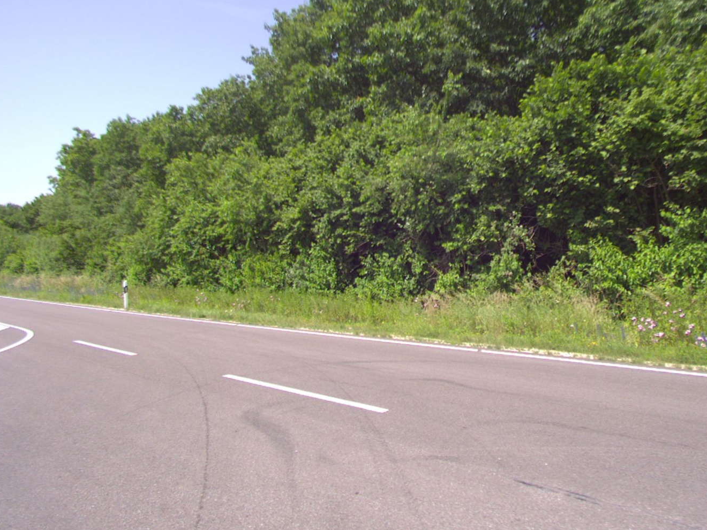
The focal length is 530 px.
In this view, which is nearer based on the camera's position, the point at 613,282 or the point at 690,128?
the point at 690,128

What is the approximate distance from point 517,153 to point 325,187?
7.49m

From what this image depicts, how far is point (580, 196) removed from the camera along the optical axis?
1299 centimetres

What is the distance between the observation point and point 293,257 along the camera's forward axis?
866 inches

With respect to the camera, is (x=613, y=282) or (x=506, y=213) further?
(x=506, y=213)

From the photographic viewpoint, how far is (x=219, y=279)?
25679 millimetres

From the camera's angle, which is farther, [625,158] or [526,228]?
[526,228]

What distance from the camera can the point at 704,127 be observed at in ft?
36.4

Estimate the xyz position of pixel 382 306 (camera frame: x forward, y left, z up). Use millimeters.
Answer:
(15389, -859, -1168)

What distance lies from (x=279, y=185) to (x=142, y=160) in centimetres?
4417

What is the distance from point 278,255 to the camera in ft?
72.6

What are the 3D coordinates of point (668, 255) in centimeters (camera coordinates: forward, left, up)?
(1109, -684, 19)

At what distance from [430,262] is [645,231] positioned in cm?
681

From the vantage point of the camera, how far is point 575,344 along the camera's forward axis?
29.8ft

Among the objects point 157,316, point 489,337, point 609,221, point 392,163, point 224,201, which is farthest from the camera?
point 224,201

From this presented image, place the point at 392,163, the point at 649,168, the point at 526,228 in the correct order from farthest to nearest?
1. the point at 392,163
2. the point at 526,228
3. the point at 649,168

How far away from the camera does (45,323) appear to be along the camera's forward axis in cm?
1682

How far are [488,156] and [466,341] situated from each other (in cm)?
602

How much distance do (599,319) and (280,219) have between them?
1424cm

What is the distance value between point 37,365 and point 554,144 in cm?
1178

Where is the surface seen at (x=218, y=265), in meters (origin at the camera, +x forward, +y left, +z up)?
(24.99, 6.11, -0.02)

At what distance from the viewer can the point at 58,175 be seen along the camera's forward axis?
228 feet

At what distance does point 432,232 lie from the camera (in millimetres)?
17218
